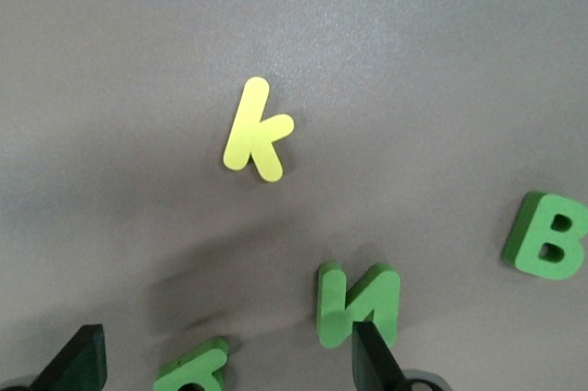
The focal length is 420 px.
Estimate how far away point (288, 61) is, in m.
0.151
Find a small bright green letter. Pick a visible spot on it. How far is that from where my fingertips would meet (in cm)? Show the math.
Where the fingertips would meet: pixel (229, 330), depth ~ 16.4 cm
Small bright green letter: pixel (542, 246), depth ~ 16.1 cm
Forward = object depth - fingertip depth = 16.1 - 16.4 = -0.3 cm
Right of the fingertips ~ 12.2 cm
Down from the fingertips ~ -3.3 cm
Straight-line distance = sqrt(forward**2 + right**2 + down**2) = sqrt((-0.3)**2 + 12.2**2 + (-3.3)**2) = 12.6 cm
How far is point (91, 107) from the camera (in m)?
0.153
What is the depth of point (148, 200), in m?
0.158
